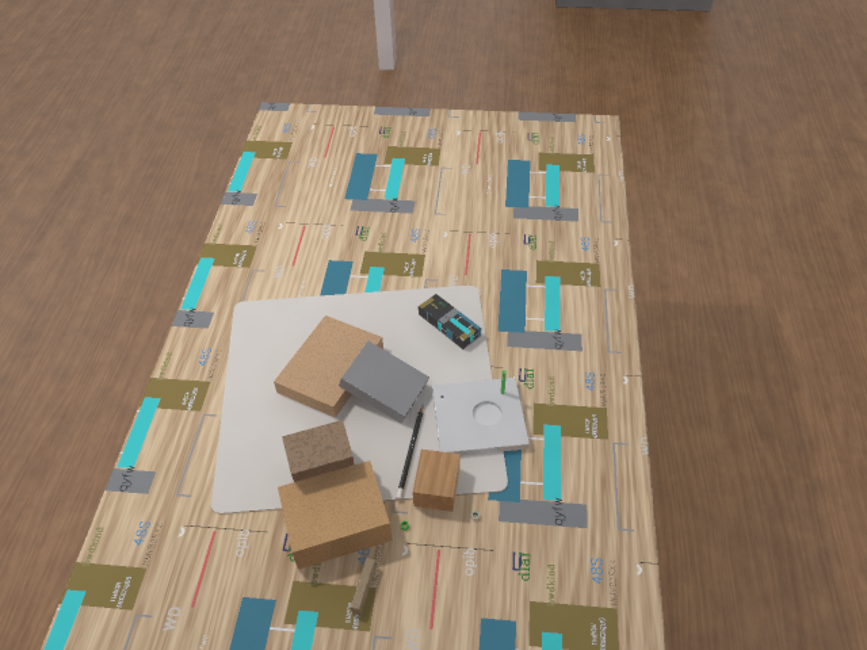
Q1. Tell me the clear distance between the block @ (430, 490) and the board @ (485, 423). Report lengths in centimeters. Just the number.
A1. 1.2

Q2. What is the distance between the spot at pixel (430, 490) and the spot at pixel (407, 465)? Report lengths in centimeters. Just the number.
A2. 6.5

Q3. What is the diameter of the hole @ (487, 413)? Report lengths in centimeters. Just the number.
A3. 3.8

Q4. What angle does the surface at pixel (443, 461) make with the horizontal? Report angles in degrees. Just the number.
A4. 0

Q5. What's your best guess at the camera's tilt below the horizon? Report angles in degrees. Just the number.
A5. 50

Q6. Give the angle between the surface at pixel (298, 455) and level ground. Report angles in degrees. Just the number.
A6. 13

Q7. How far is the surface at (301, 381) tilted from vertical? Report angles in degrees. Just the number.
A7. 90

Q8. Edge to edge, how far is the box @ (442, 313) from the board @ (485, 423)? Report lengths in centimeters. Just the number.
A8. 6.3

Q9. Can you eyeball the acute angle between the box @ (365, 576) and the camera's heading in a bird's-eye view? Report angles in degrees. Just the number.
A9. 16

